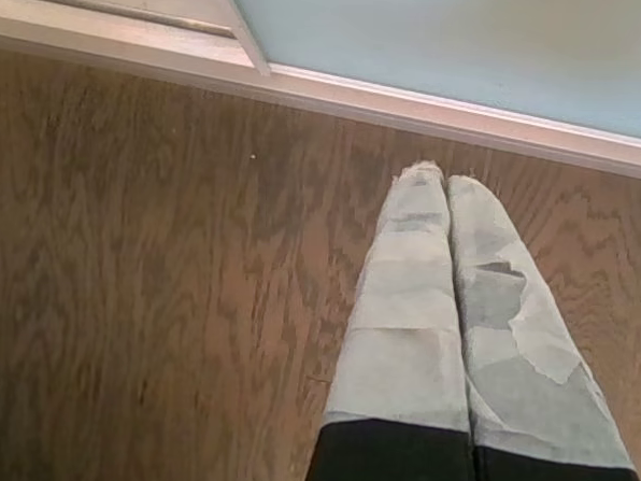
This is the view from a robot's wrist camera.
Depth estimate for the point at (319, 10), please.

roughly 0.358m

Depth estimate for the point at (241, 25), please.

roughly 0.392m

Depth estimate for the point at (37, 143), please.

roughly 0.579m

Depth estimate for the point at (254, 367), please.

roughly 0.567m

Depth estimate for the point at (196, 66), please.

roughly 0.520m

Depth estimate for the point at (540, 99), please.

roughly 0.428m

